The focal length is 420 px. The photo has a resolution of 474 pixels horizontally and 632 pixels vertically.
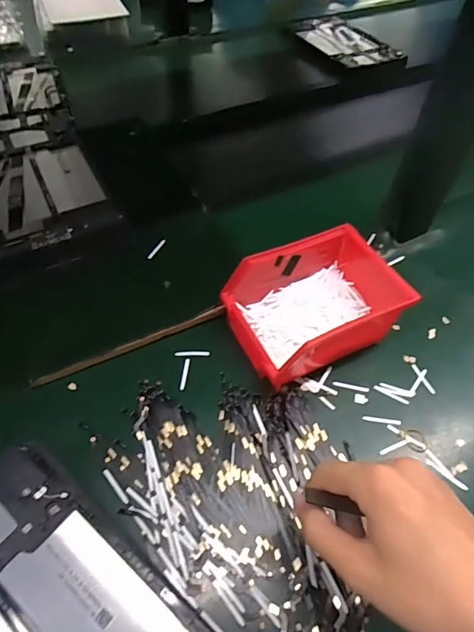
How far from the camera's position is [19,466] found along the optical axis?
278 millimetres

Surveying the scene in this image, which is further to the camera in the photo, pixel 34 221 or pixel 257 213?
pixel 257 213

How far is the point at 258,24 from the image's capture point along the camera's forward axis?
1251mm

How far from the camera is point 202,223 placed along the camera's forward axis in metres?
0.52

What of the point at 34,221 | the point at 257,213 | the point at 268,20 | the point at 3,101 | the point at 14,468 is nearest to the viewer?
the point at 14,468

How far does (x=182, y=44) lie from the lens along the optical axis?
93.4 centimetres

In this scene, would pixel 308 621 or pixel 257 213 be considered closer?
pixel 308 621

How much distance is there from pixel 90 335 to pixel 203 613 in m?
0.27

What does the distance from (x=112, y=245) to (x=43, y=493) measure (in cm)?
25.7

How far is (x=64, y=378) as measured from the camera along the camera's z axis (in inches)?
14.84

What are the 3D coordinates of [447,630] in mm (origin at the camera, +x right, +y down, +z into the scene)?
(91, 135, 182)

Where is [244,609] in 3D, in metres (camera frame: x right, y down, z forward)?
(0.005, 0.196, 0.282)

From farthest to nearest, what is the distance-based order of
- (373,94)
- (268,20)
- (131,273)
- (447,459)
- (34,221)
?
(268,20)
(373,94)
(131,273)
(34,221)
(447,459)

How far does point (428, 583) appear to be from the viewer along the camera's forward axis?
189 millimetres

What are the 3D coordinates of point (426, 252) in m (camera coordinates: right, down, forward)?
(0.222, -0.074, 0.495)

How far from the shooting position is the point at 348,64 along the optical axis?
81.2 centimetres

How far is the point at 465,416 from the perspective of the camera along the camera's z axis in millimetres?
368

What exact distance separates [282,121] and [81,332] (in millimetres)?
592

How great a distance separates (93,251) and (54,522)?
0.855 feet

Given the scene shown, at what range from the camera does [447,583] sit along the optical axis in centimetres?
18.7

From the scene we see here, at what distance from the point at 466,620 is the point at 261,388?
0.729 ft

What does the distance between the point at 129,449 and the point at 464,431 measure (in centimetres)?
28.3

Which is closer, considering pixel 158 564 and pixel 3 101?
pixel 158 564
